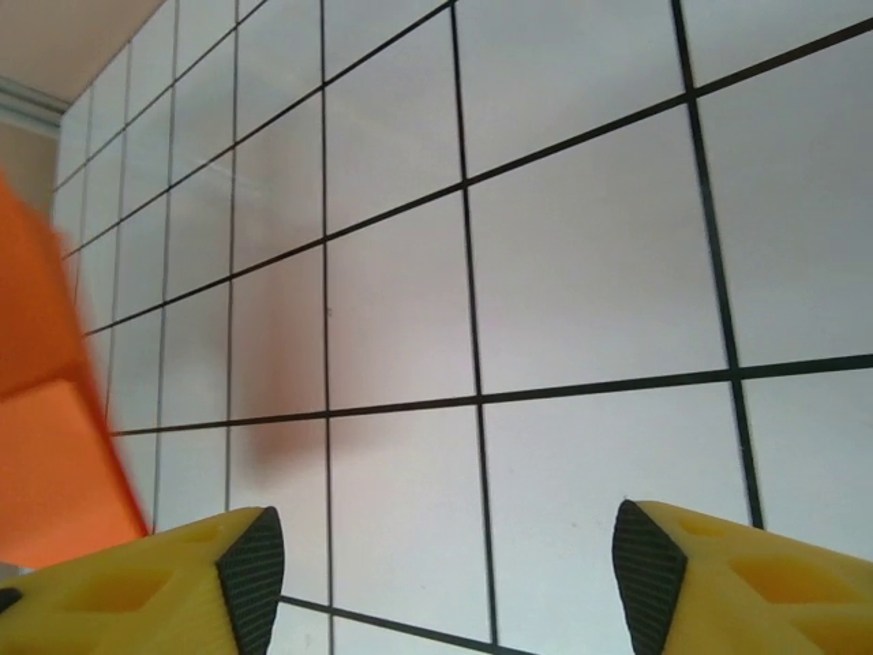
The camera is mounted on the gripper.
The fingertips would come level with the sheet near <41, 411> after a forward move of 0.087 metres.
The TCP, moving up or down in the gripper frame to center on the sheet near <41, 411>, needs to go 0.036 metres down.
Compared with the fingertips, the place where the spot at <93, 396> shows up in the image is higher.
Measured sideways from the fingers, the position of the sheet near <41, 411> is 0.141 metres left.
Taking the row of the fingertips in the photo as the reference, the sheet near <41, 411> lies above it.
